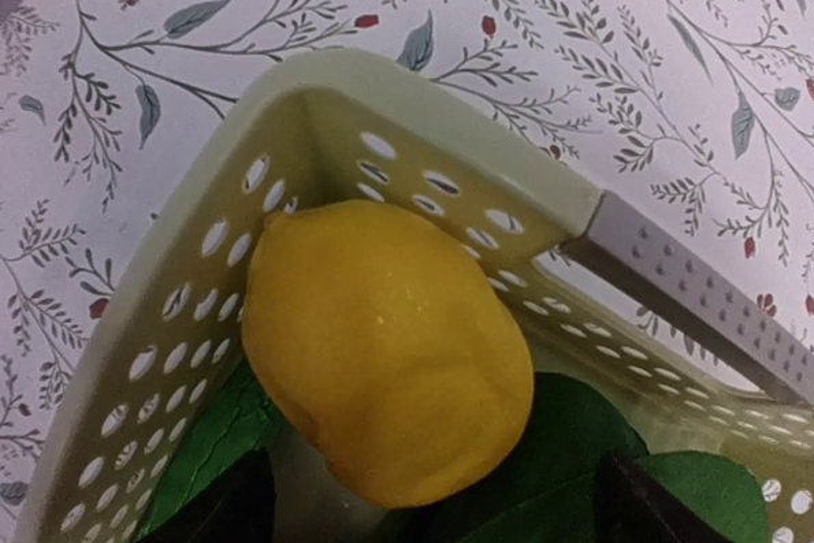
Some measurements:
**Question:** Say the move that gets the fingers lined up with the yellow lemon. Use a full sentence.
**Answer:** You point straight at the yellow lemon after moving 0.8 cm left and 3.2 cm up.

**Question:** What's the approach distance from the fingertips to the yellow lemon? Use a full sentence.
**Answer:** Moving straight along its axis, the tool tip reaches the level of the yellow lemon after 0.6 cm.

